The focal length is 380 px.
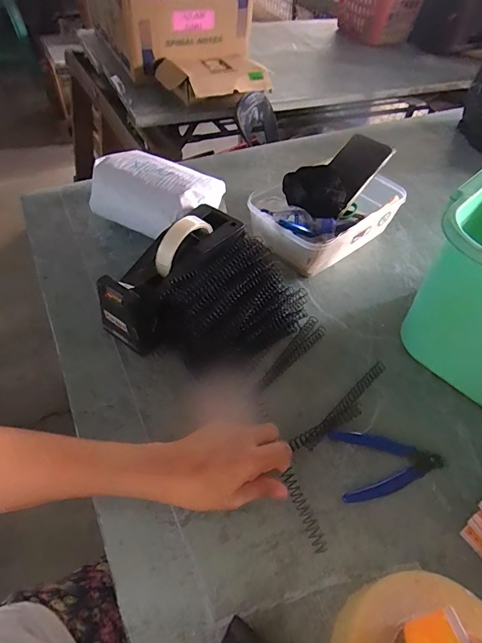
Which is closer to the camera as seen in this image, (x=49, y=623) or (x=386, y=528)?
(x=386, y=528)

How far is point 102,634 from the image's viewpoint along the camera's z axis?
40.9 cm

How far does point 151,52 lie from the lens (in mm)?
1319

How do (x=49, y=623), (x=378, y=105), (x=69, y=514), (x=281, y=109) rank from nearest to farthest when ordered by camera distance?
(x=49, y=623)
(x=69, y=514)
(x=281, y=109)
(x=378, y=105)

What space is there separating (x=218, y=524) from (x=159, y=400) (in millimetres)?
149

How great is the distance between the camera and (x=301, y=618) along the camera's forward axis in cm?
31.4

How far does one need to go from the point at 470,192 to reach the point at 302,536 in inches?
15.39

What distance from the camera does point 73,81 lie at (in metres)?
1.992

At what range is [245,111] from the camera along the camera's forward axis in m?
1.295

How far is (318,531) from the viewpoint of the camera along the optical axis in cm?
35.5

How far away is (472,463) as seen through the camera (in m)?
0.405

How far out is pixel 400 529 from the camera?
14.20 inches

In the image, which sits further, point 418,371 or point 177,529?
point 418,371

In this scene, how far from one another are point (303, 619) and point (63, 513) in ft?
3.524

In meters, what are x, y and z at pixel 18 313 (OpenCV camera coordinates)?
(-0.964, -0.033, 1.649)

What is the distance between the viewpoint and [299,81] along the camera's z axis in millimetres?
1508

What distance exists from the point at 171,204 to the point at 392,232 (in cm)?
38.4

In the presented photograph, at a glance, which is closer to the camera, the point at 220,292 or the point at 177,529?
the point at 177,529

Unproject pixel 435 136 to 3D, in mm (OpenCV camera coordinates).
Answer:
(508, -484, 997)

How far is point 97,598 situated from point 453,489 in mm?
410

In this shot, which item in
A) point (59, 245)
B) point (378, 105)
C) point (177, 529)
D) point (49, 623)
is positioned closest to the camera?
point (177, 529)

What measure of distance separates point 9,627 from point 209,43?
167.1 cm

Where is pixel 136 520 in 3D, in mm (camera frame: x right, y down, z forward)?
(-97, 183, 351)
